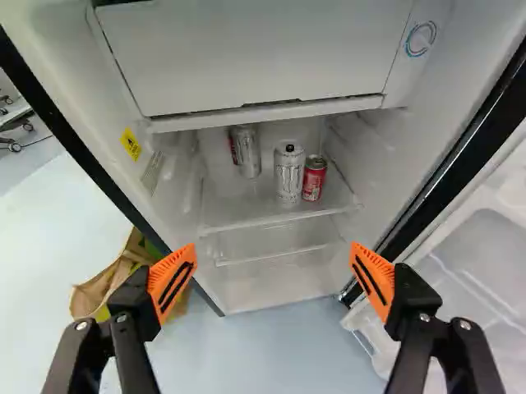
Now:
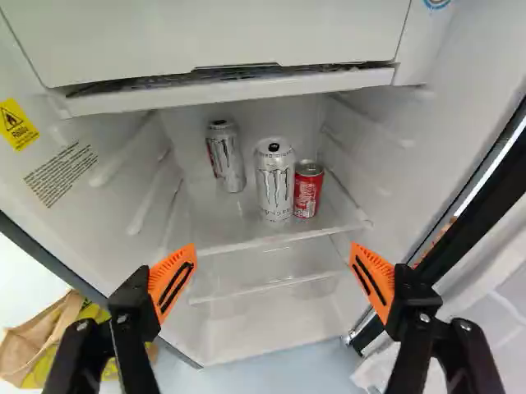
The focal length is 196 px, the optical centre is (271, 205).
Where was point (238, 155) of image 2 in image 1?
[257, 149]
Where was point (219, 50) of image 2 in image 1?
[260, 93]
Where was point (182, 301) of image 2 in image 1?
[212, 263]
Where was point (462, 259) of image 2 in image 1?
[421, 234]
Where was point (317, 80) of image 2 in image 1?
[325, 107]
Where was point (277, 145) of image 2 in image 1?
[292, 147]
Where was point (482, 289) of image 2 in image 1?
[423, 252]
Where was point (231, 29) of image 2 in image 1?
[270, 80]
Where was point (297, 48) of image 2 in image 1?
[313, 88]
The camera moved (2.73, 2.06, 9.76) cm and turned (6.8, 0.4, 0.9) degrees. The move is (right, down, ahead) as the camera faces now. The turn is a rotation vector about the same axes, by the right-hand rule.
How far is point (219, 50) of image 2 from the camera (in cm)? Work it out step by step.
Same point in image 1: (260, 93)
Lens distortion: small
Without the rotation = (260, 93) rotated by (-6.8, -0.4, -0.9) degrees = (258, 122)
Shift in y = 122 - 50 = 72 px
Pixels from centre = 122 - 205 = -83 px
Depth = (focal length * move down - pixels from centre * move ahead) / shift = (196 * 2.06 - (-83) * 9.76) / 72 = (403.76 - (-810.08)) / 72 = 1213.84 / 72 = 16.9 cm
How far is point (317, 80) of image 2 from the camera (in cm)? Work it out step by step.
Same point in image 1: (325, 107)
Lens distortion: small
Without the rotation = (325, 107) rotated by (-6.8, -0.4, -0.9) degrees = (320, 134)
Shift in y = 134 - 80 = 54 px
Pixels from centre = 134 - 205 = -71 px
Depth = (focal length * move down - pixels from centre * move ahead) / shift = (196 * 2.06 - (-71) * 9.76) / 54 = (403.76 - (-692.96)) / 54 = 1096.72 / 54 = 20.3 cm
